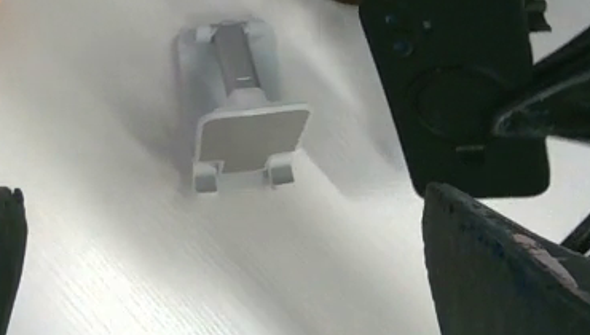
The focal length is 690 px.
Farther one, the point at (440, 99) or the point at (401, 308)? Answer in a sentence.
Between the point at (440, 99) and the point at (401, 308), the one lying at greater depth is the point at (401, 308).
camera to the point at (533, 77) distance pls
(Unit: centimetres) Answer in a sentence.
The distance from the camera to the point at (533, 77) is 34.6cm.
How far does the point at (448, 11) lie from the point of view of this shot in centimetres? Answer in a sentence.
Along the camera's viewing axis, the point at (448, 11) is 33.0cm out.
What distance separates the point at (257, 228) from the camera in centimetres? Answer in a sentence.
As far as I can tell, the point at (257, 228) is 47.0cm from the camera.
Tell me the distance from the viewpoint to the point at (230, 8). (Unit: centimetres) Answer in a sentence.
The camera's distance to the point at (230, 8) comes out to 46.4cm.
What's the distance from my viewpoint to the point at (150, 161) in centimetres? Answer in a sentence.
The depth at the point at (150, 161) is 45.3cm.
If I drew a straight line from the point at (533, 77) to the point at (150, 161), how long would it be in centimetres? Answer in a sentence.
The actual distance between the point at (533, 77) and the point at (150, 161) is close to 24.1cm.
